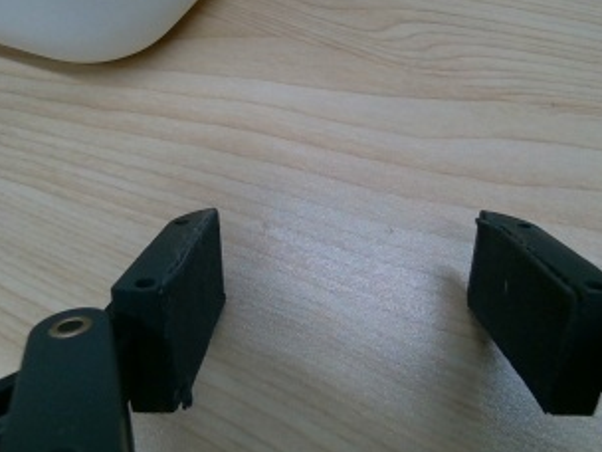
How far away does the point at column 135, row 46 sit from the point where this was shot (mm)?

136 mm

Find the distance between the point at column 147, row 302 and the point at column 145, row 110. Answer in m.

0.091 m

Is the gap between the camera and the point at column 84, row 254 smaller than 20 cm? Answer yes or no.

yes

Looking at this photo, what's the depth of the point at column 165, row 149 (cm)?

13.0 cm

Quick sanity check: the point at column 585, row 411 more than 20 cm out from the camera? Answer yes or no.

no

